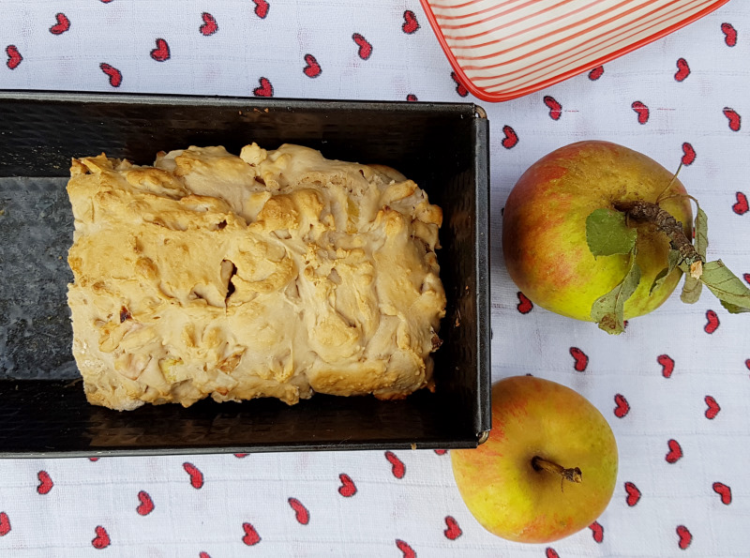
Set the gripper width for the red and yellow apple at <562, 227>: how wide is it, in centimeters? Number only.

7

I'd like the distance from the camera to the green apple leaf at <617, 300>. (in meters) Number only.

0.26

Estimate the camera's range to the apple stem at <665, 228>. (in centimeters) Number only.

26

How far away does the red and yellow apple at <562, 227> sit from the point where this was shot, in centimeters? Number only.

28

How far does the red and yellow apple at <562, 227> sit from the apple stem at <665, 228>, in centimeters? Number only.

4

